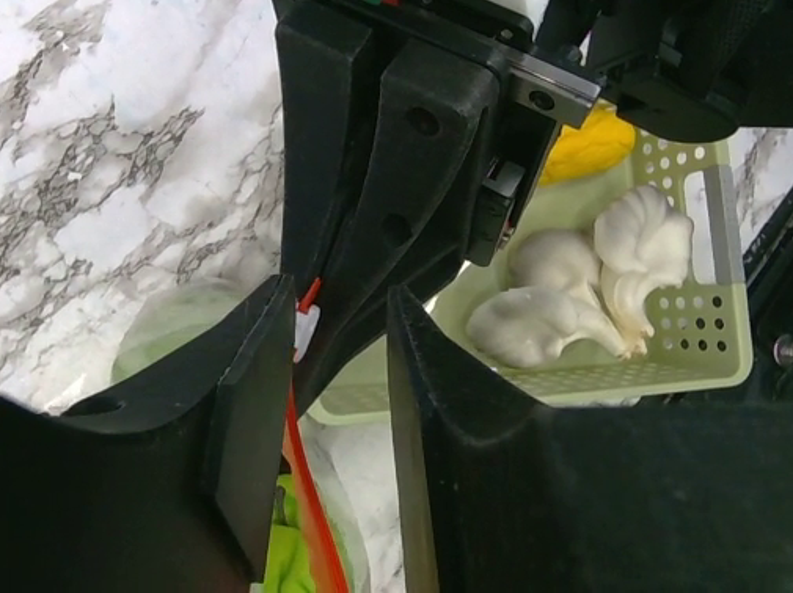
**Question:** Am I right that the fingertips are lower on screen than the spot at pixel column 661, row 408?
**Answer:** no

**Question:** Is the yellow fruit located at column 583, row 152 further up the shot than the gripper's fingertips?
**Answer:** yes

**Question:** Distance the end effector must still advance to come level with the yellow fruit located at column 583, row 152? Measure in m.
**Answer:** 0.231

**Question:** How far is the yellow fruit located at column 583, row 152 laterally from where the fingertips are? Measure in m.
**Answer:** 0.161 to the right

